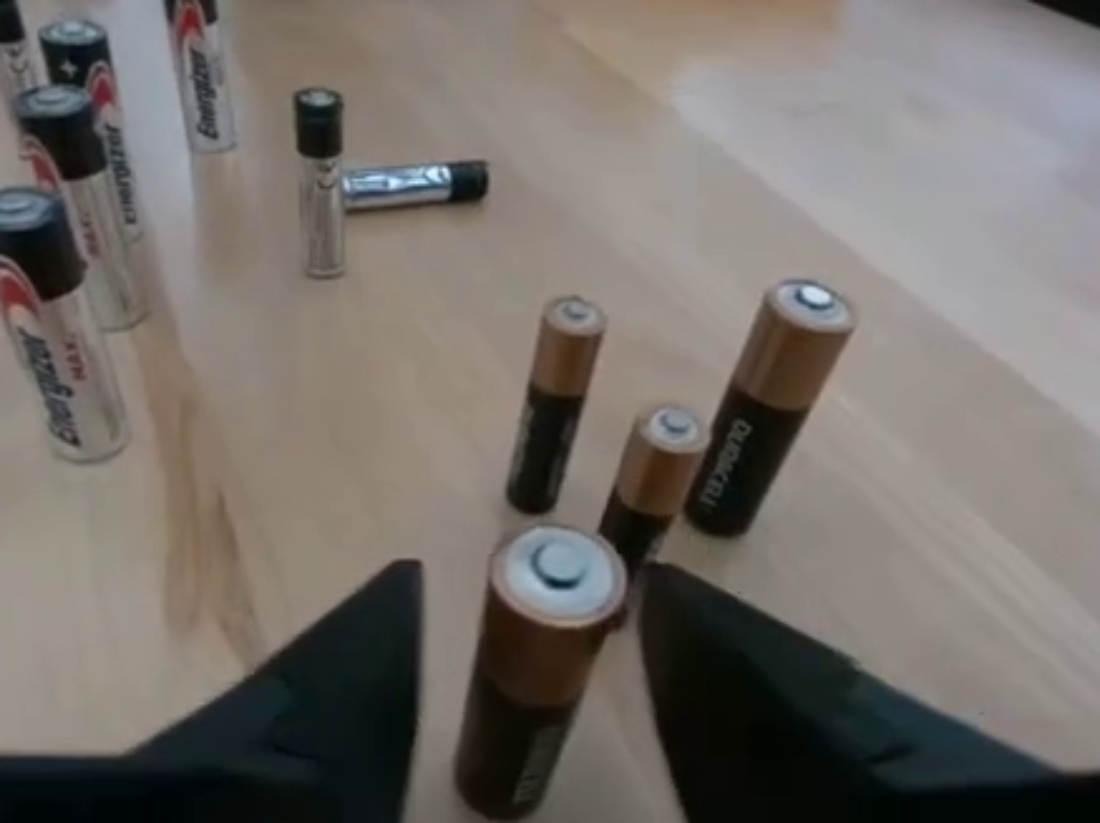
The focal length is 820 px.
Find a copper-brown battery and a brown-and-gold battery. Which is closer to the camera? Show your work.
Copper-brown battery: pixel (552, 592), depth ~ 8.1 cm
Brown-and-gold battery: pixel (570, 318), depth ~ 12.5 cm
Depths: 8.1 < 12.5
Closer to the camera: copper-brown battery
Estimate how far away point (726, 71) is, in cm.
33.0
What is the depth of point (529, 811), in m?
0.113
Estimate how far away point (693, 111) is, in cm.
29.7
